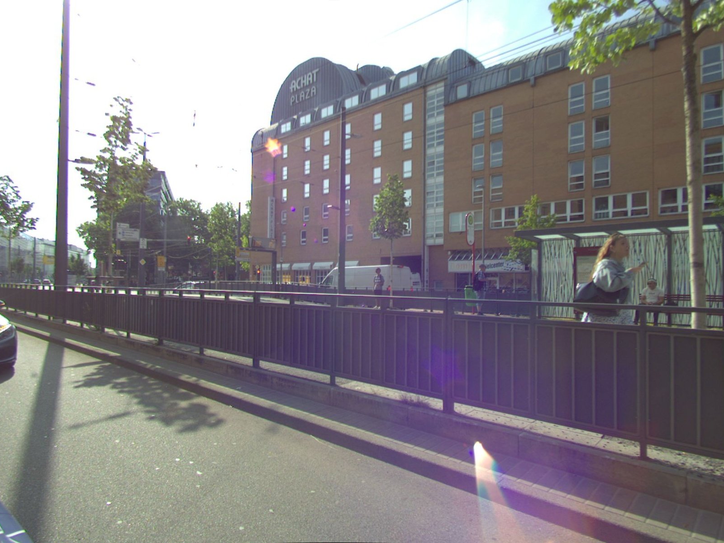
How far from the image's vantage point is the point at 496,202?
37793 millimetres

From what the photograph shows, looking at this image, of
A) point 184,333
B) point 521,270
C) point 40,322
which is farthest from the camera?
point 521,270

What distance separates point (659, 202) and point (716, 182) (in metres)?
3.02

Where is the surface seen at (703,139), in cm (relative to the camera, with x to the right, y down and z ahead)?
(243, -92, 336)

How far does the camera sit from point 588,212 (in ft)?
109

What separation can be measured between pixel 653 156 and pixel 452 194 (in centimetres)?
1486

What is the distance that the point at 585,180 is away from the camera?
109 feet

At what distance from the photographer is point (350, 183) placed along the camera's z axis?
48997mm

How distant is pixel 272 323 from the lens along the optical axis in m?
5.39

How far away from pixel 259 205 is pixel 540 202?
123ft

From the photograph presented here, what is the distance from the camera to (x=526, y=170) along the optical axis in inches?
1421

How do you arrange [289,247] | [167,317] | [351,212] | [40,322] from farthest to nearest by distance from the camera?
[289,247] → [351,212] → [40,322] → [167,317]

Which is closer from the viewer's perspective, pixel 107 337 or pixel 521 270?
pixel 107 337

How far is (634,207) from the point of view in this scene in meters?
31.4

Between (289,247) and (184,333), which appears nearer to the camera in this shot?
(184,333)

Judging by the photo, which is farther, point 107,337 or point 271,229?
point 271,229

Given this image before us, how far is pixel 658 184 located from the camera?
99.7ft

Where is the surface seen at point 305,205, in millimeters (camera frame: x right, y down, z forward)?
(-6775, -7695, 53995)

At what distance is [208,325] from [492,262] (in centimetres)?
3341

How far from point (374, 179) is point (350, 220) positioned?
499 cm

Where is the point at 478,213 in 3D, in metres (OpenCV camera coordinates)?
(9.98, -4.80, 39.25)

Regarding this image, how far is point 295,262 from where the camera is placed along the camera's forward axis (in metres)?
55.0

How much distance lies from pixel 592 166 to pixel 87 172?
3251 centimetres
